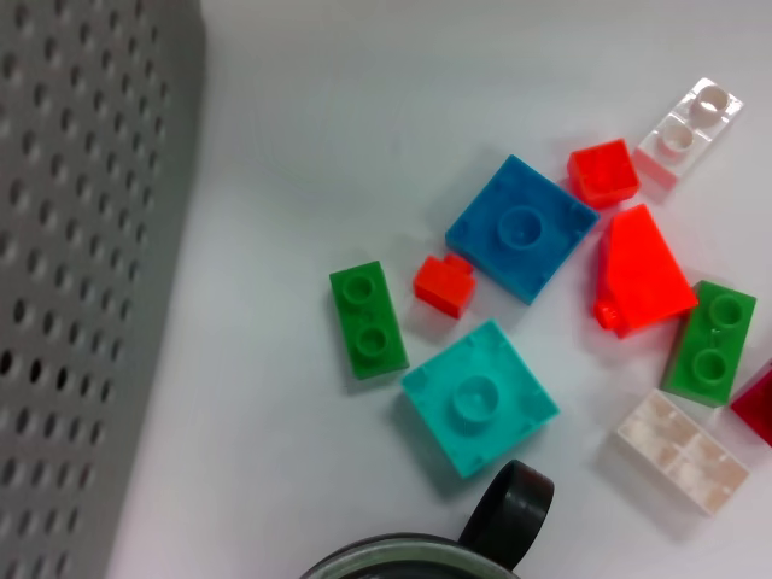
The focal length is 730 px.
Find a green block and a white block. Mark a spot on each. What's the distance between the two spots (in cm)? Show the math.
Green block: at (360, 292), depth ≈ 21.2 cm
White block: at (682, 138), depth ≈ 21.3 cm
Gap across the image ≈ 10.3 cm
Depth gap = 21.3 − 21.2 = 0.1 cm
Straight-line distance = √(gap across the image² + depth gap²) = √(10.3² + 0.1²) = 10.3 cm
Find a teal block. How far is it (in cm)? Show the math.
Position in the image: (475, 395)
Edges: (447, 349), (512, 446)
Apparent size = √((512 − 447)² + (446 − 349)²) = 117 px
Real size ≈ 3.1 cm
Distance from the camera = focal length × real size / apparent size = 730 × 3.1 / 117 = 19.3 cm
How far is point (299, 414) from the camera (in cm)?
21.2
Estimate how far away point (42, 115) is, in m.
0.14
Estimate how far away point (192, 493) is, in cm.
20.9
